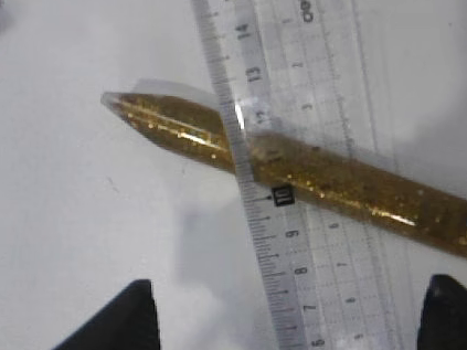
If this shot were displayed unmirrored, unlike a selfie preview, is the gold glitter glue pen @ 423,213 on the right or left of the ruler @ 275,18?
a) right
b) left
a)

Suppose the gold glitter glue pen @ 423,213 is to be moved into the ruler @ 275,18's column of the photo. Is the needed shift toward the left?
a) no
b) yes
b)

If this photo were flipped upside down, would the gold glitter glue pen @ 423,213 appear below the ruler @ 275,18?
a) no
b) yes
a)

